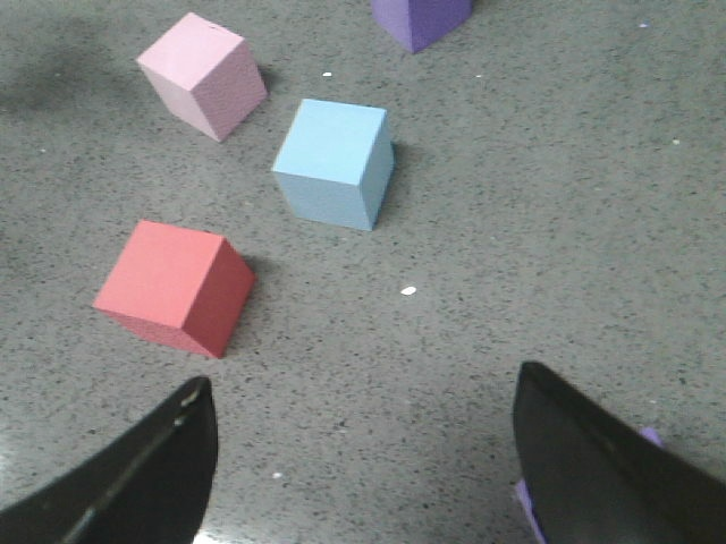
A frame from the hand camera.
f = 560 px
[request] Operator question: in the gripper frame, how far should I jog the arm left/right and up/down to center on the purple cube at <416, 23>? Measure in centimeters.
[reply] Shift 3.9 cm right and 9.0 cm up.
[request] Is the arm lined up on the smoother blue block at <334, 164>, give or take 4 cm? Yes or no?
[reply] yes
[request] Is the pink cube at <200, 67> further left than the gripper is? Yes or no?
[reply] yes
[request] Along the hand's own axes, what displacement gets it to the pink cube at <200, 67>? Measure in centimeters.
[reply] It's 12.2 cm left, 5.8 cm up and 33.4 cm forward.
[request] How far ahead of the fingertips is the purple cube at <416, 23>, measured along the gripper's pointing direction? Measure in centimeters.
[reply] Around 37.8 cm forward.
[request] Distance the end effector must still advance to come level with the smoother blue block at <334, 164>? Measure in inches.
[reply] It's 9.8 in.
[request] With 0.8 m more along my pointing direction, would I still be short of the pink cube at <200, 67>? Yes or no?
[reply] no
